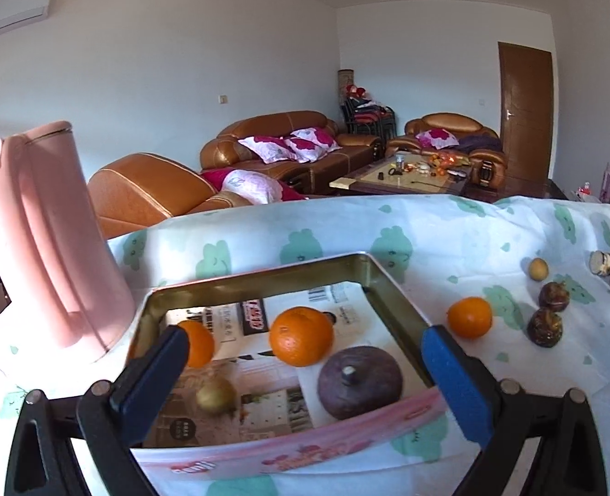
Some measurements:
[request] quick check: the tin at (x=398, y=301) or the spot at (x=169, y=427) closer to cam?
[reply] The spot at (x=169, y=427).
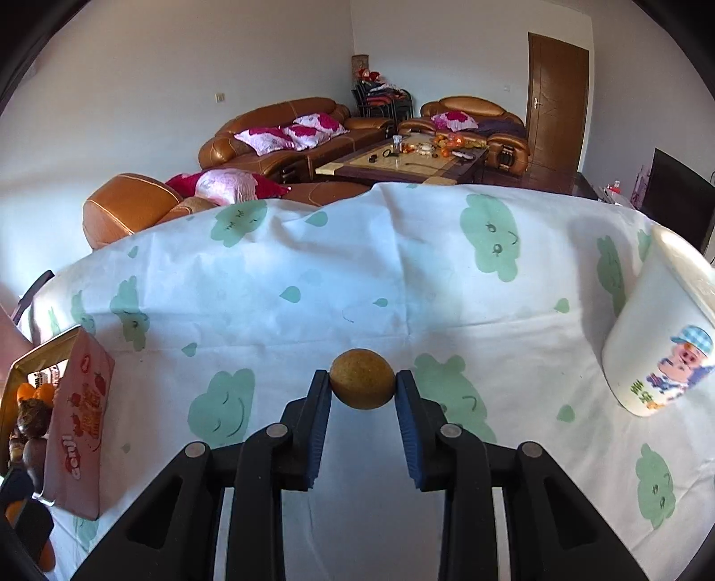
[request] quick check: the small tan-brown round fruit at (x=363, y=385) or the spot at (x=213, y=372) closer to cam?
[reply] The small tan-brown round fruit at (x=363, y=385).
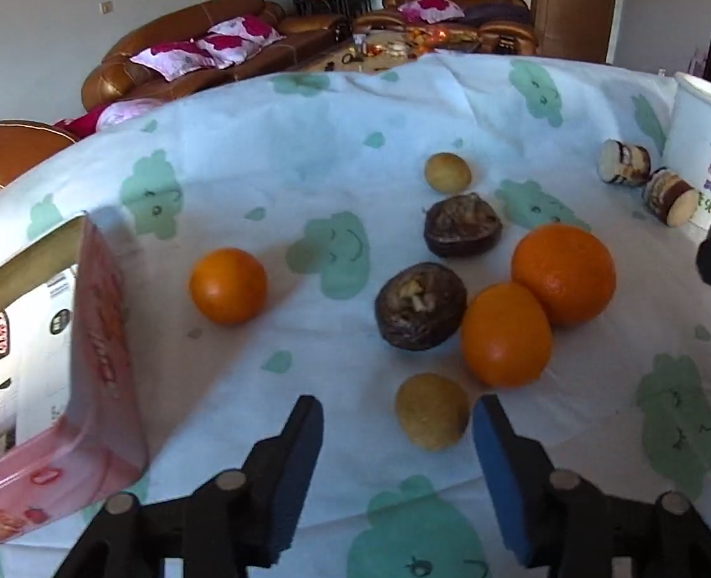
[request] quick check: the spot at (x=625, y=174) or the open pink box at (x=102, y=331) closer to cam?
[reply] The open pink box at (x=102, y=331).
